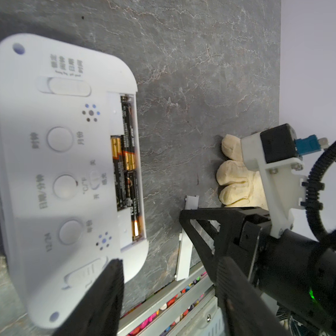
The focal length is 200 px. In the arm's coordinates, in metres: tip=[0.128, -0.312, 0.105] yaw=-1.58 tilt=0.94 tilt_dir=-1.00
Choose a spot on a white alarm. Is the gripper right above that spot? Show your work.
White alarm: at (54, 156)
Spot straight below the gripper: (116, 244)
Offset right in the image ≈ -0.035 m
Offset up in the image ≈ 0.052 m
Image right, in the arm's axes = (cos(yaw), sin(yaw)) = (cos(-1.58), sin(-1.58)) = (-0.009, -1.000)
Image up, in the arm's axes = (-sin(yaw), cos(yaw)) = (1.000, -0.009)
Move = offset right × image right + offset up × image up = -0.035 × (-0.009, -1.000) + 0.052 × (1.000, -0.009) = (0.052, 0.035) m
Target = tip + move = (0.128, -0.312) + (0.052, 0.035) = (0.180, -0.277) m
Length of the move = √(0.052² + 0.035²) = 0.063 m
Lined up (within 0.02 m)? 0.063 ≥ 0.02, so no
